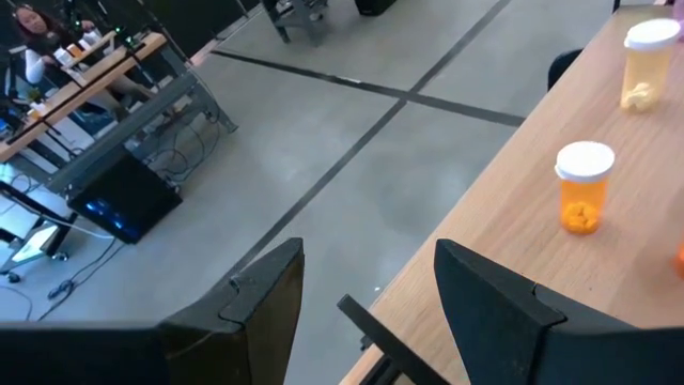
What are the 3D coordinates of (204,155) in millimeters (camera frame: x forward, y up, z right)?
(2694, 309, -1088)

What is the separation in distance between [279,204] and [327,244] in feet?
1.532

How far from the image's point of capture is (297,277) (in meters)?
0.091

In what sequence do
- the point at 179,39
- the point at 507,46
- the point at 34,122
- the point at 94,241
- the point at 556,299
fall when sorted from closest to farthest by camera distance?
the point at 556,299 → the point at 507,46 → the point at 34,122 → the point at 94,241 → the point at 179,39

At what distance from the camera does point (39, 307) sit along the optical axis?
235.2 cm

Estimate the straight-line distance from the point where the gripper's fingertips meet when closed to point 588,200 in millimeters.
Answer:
162

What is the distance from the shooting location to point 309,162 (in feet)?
6.790

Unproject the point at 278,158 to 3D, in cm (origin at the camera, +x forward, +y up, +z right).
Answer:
(223.5, 23.4, -42.4)

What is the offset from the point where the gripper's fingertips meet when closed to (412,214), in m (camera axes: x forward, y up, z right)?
(1.405, -0.065, 0.286)

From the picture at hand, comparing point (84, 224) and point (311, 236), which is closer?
point (311, 236)

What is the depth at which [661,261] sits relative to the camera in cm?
19.4

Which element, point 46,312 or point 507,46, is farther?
point 46,312

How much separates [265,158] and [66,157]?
1481 millimetres

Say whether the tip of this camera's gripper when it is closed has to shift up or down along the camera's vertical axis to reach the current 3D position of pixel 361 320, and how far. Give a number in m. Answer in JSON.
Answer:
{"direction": "down", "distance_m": 0.059}

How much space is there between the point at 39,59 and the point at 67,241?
1379mm

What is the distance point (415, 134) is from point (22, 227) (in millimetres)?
3386

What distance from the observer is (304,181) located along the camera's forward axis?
78.11 inches

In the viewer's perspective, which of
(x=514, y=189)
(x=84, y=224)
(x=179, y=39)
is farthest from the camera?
(x=179, y=39)

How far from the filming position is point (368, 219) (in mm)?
1603

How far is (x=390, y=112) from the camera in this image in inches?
80.20

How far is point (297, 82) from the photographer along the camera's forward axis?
2.809 metres

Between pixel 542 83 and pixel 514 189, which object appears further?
pixel 542 83

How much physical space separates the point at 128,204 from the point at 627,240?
2606 mm

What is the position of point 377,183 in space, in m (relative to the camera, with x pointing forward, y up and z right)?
(1.719, 0.058, 0.167)

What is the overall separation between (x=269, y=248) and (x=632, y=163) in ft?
5.442

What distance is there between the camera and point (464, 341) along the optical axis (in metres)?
0.087

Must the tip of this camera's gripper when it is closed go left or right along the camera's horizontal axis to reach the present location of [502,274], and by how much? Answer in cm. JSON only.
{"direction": "right", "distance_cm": 2.7}
